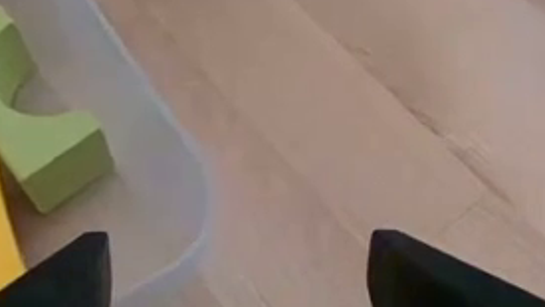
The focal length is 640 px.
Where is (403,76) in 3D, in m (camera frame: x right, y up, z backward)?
(0.047, 0.028, -0.245)

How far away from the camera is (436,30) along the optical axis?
255mm

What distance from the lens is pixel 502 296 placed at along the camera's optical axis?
85 millimetres

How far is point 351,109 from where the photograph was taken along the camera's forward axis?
23.8 centimetres

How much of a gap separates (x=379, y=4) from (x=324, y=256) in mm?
104

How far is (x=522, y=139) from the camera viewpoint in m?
0.238

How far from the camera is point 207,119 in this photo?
231 mm

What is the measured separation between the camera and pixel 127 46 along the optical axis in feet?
0.791

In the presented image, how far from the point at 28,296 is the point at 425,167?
0.175 m

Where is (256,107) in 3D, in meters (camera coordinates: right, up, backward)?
(-0.006, 0.016, -0.234)

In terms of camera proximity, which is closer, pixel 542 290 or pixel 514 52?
pixel 542 290

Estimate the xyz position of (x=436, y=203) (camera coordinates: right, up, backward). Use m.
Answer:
(0.054, -0.017, -0.225)

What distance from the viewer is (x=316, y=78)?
242 mm

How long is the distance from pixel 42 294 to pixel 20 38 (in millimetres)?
165

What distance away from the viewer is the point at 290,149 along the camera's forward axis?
0.228 meters

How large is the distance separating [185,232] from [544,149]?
0.127 meters

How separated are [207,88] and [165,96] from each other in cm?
1.6

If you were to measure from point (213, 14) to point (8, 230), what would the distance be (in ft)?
0.393

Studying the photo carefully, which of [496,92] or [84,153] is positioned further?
[496,92]

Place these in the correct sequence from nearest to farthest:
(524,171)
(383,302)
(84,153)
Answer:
(383,302)
(84,153)
(524,171)

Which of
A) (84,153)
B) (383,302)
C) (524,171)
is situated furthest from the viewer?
(524,171)

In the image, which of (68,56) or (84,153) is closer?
(84,153)

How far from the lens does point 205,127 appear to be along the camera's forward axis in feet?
0.752
